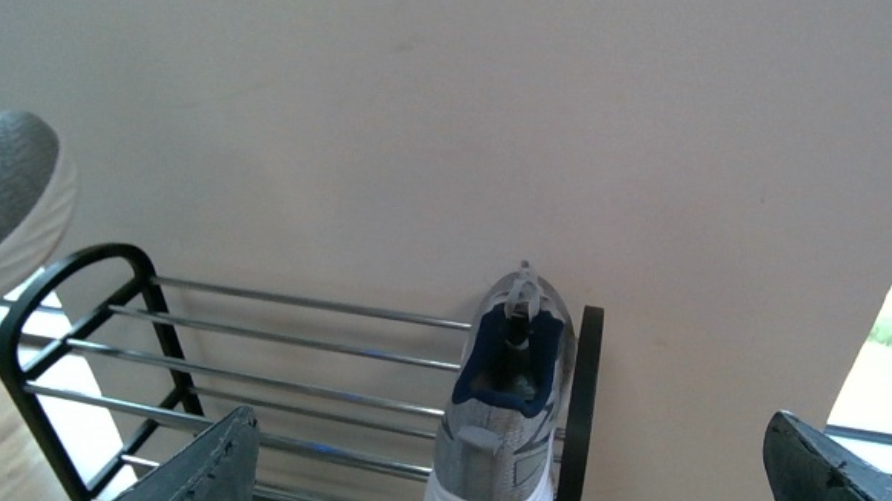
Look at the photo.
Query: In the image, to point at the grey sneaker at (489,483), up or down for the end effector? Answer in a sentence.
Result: Head down to aim at the grey sneaker at (489,483).
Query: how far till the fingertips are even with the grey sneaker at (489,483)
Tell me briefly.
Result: About 19.4 centimeters, forward only.
